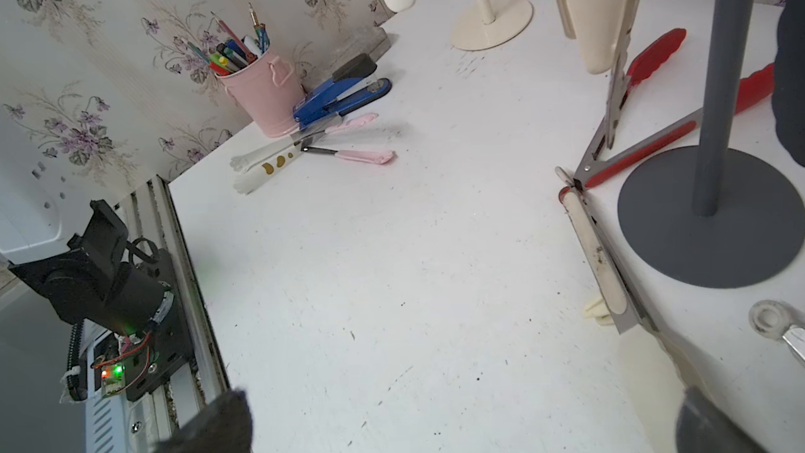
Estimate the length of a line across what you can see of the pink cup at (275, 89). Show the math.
Real span ≈ 9.2 cm
Endpoints: (246, 111), (297, 74)
Span in pixels = √((297 − 246)² + (111 − 74)²) = 63 px
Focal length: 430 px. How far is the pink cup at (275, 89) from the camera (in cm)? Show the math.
Distance from the camera = focal length × real span ÷ span in pixels = 430 × 9.2 ÷ 63 = 62.8 cm
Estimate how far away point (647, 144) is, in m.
0.420
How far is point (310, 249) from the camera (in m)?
0.497
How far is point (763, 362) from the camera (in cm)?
28.8
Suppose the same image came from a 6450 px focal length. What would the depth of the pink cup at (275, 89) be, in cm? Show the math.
Distance from the camera = focal length × real span ÷ span in pixels = 6450 × 9.2 ÷ 63 = 941.9 cm
